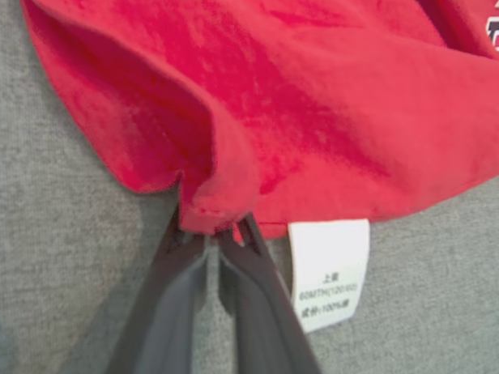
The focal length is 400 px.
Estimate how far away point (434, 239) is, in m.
0.140
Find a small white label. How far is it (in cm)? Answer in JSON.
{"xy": [328, 242], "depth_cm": 11.5}
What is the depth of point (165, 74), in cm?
10.0
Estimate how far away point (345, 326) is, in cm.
11.4
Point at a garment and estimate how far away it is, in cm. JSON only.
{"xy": [317, 56], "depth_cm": 11.7}
